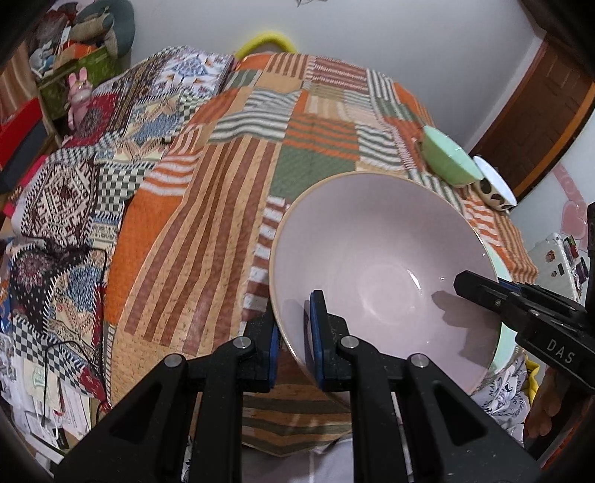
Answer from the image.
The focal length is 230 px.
(1) Verify: the surface at <282, 104> has smaller depth from the camera than the surface at <178, 236>.
A) Yes
B) No
Solution: B
(2) Verify: the surface at <155, 286> has smaller depth from the camera than the surface at <308, 223>.
A) Yes
B) No
Solution: B
(3) Verify: the surface at <228, 157> has smaller depth from the camera than the surface at <294, 410>.
A) Yes
B) No
Solution: B
(4) How far off is the surface at <370, 149> from whoever took this picture?
A) 139.6 cm
B) 33.4 cm
C) 16.4 cm
D) 68.3 cm
Solution: B
(5) Between the surface at <155, 286> and the surface at <282, 104>, what's the distance?
A) 38.9 cm
B) 25.7 cm
Solution: A
